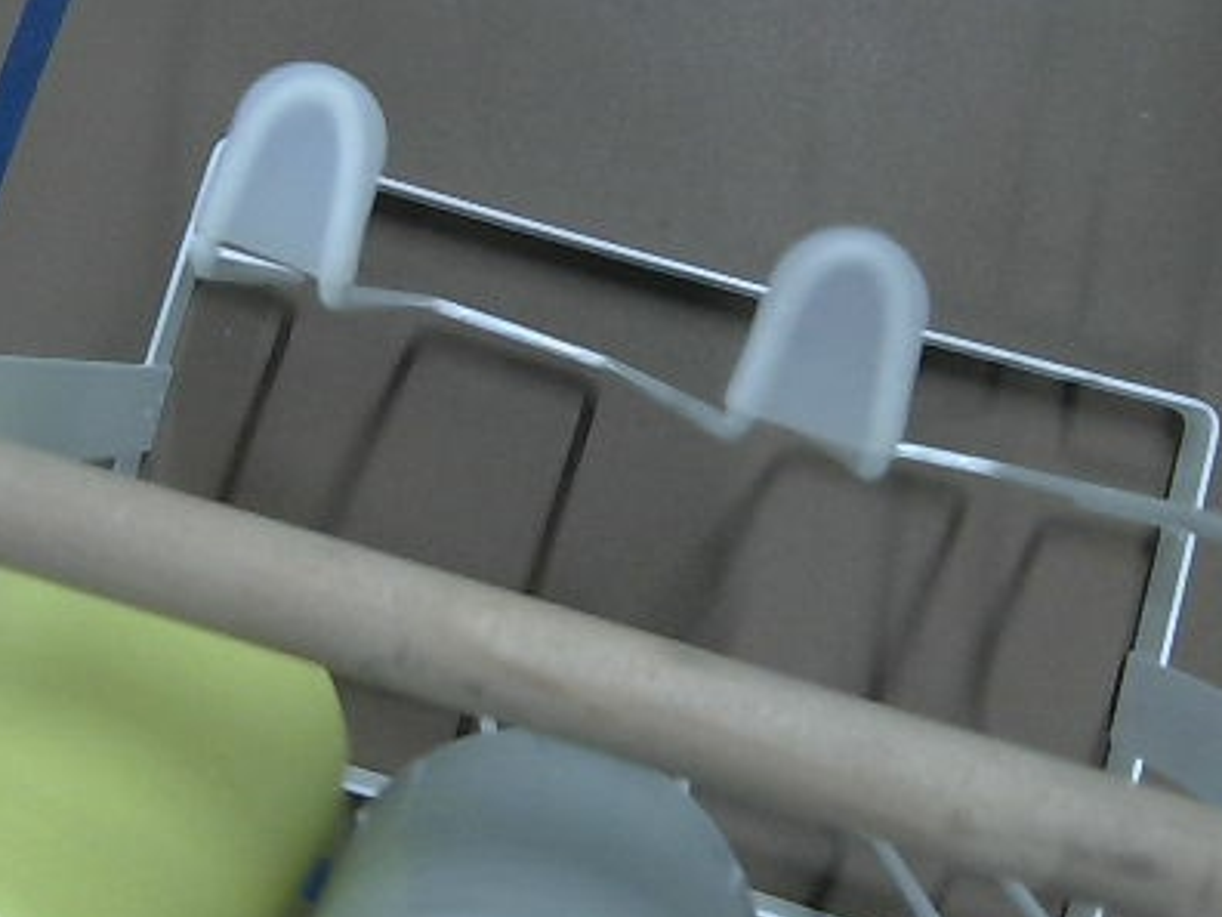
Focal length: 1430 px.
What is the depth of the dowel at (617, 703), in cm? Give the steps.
Actual span: about 1.2 cm
Endpoints: (605, 745), (639, 633)
Span in pixels = sqrt((639 - 605)^2 + (745 - 633)^2) = 117 px
Depth = focal length * actual span / span in pixels = 1430 * 1.2 / 117 = 14.7 cm
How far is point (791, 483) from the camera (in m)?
0.320
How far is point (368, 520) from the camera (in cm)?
32.2
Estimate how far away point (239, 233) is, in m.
0.175
